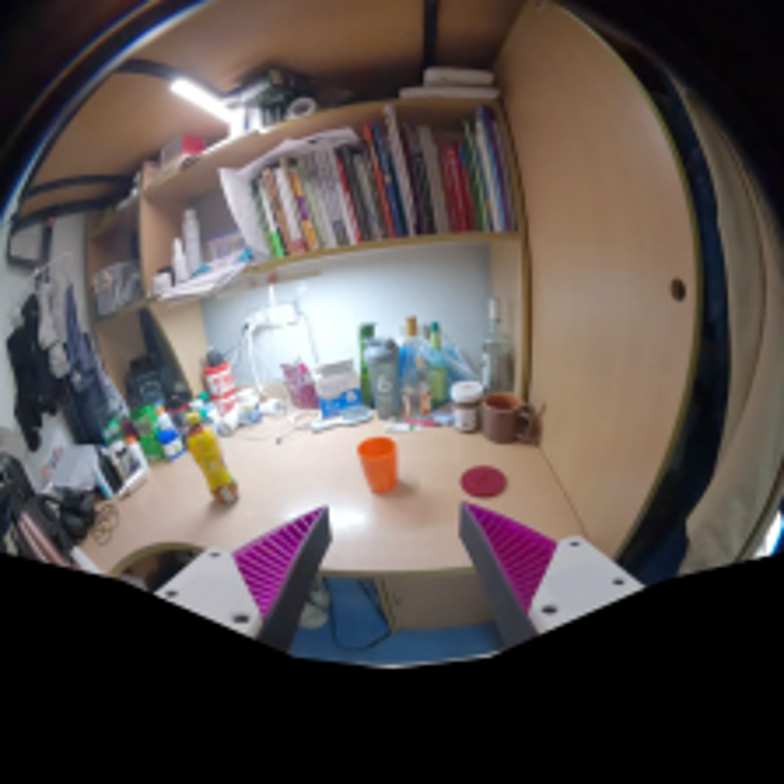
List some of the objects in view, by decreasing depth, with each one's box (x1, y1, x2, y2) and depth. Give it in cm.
- green glass bottle: [427, 322, 448, 410], 83.0 cm
- gray bottle: [364, 336, 402, 420], 77.7 cm
- clear glass bottle: [483, 298, 514, 392], 74.8 cm
- white jar: [452, 382, 483, 434], 72.6 cm
- brown mug: [483, 392, 536, 444], 66.2 cm
- book: [273, 164, 308, 256], 62.1 cm
- dark red round coaster: [462, 466, 508, 497], 58.3 cm
- book: [354, 150, 385, 242], 57.3 cm
- orange plastic cup: [357, 438, 399, 494], 55.0 cm
- book: [312, 150, 350, 245], 54.3 cm
- book: [336, 147, 371, 242], 53.9 cm
- book: [280, 158, 322, 252], 53.8 cm
- book: [385, 105, 416, 234], 53.7 cm
- book: [416, 126, 452, 234], 49.3 cm

